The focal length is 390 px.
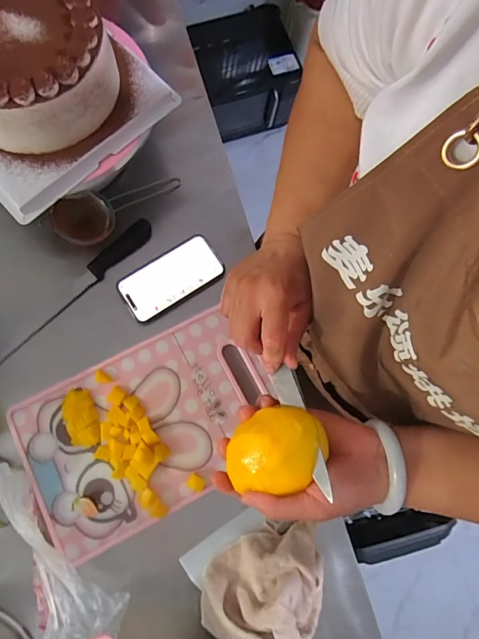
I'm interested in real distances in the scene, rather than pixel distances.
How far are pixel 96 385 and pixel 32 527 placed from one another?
0.192 meters

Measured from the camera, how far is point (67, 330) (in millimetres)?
579

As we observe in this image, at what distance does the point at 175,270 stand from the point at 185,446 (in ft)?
0.836

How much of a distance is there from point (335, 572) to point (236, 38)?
144.9 centimetres

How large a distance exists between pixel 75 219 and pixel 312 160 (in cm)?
36.6

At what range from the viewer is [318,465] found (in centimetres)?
32.1

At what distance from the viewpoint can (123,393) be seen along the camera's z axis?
0.528 meters

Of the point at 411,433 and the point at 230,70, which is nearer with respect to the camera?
the point at 411,433

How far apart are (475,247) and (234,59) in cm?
138.9

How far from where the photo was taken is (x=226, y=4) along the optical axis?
1.153 m

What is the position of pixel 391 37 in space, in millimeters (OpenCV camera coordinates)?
(92, -174, 248)

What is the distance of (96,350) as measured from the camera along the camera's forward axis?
0.606 m

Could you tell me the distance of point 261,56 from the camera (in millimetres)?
1405

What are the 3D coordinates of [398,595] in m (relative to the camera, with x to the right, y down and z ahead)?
(0.471, 0.840, 1.260)

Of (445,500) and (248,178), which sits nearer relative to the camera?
(445,500)

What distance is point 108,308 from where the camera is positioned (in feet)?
1.923

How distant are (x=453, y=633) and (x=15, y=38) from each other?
1702 mm

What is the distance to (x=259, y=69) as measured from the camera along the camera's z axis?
57.19 inches

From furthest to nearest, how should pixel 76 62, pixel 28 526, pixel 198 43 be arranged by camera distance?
pixel 198 43
pixel 28 526
pixel 76 62

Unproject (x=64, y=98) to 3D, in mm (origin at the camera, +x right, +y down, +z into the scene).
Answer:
(-197, -247, 409)

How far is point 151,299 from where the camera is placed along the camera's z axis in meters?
0.569

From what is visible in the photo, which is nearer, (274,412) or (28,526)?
(274,412)

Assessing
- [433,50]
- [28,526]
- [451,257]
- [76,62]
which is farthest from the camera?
[28,526]
